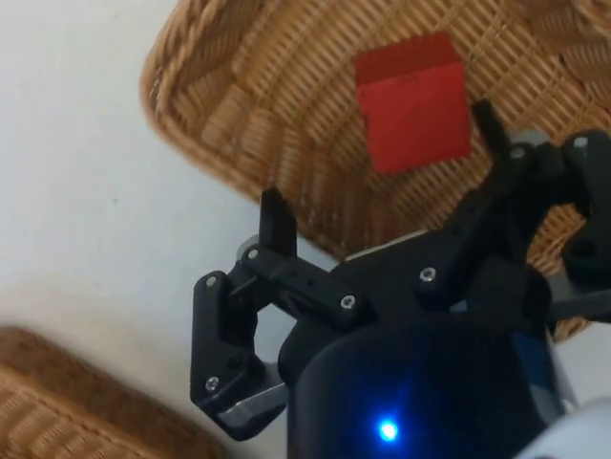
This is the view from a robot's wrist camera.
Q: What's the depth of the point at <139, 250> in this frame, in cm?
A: 42.3 centimeters
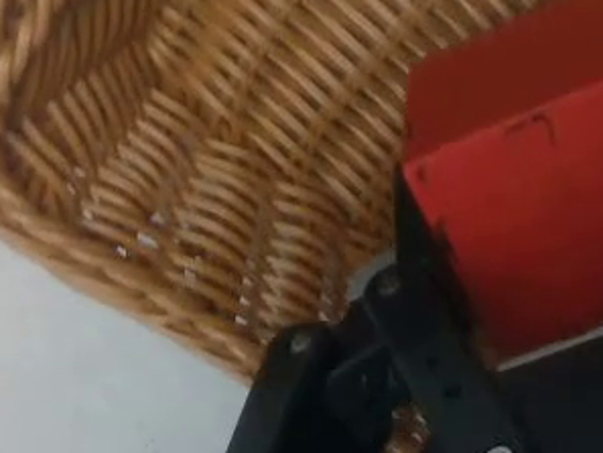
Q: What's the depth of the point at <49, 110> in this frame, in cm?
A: 28.8 centimeters
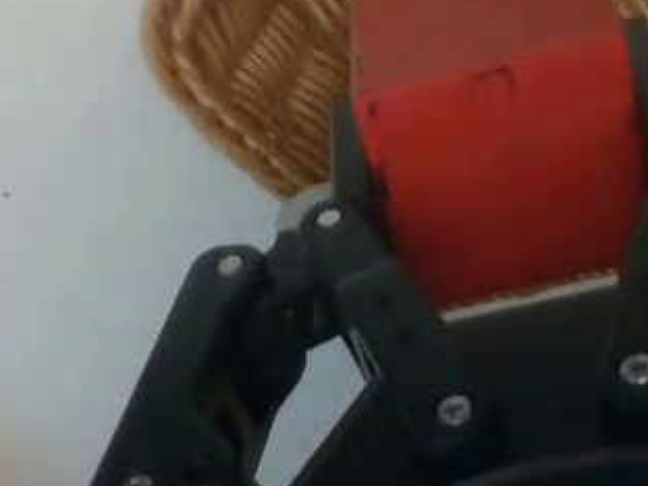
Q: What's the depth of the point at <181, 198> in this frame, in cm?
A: 45.7 centimeters
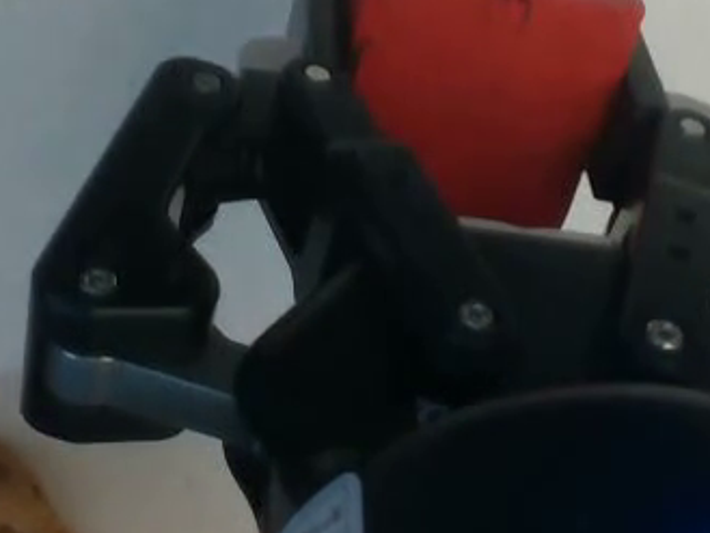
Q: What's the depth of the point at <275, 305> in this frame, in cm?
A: 43.8 centimeters
